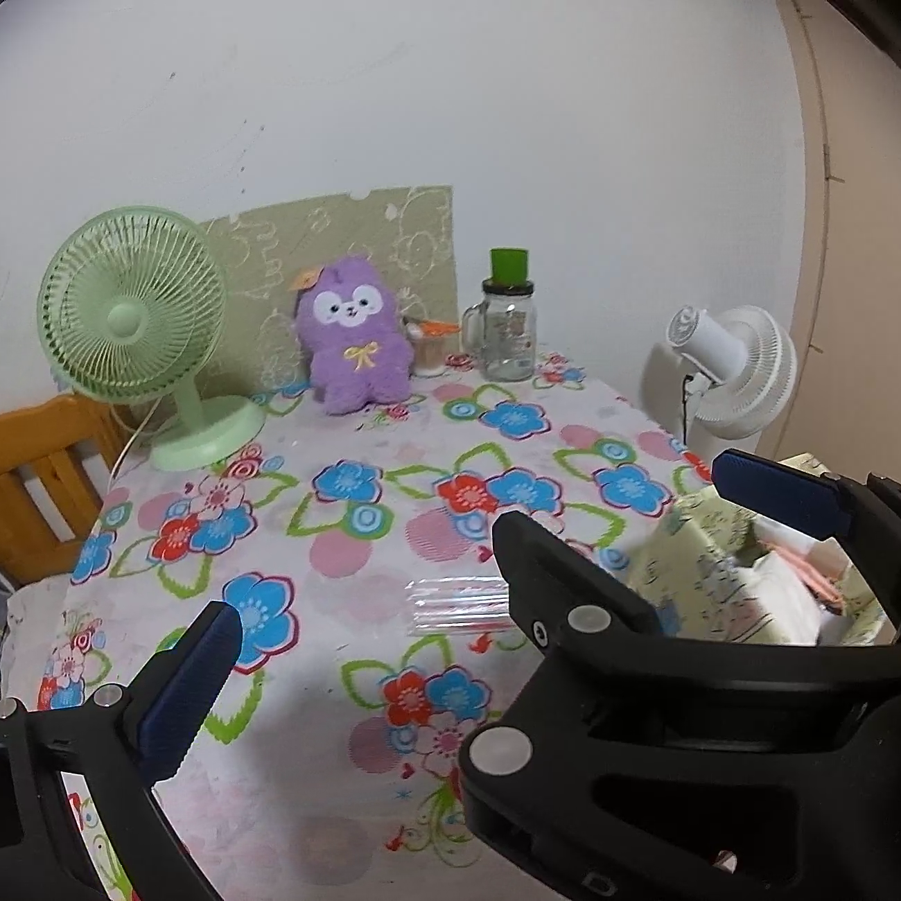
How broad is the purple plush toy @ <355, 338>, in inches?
5.3 in.
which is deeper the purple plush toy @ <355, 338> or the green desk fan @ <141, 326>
The purple plush toy.
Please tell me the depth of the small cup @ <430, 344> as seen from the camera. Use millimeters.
583 mm.
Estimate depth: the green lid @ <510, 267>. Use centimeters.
49.5 cm.
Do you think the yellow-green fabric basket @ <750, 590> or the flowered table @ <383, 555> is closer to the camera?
The yellow-green fabric basket.
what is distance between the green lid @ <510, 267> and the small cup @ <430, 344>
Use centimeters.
15.9 cm.
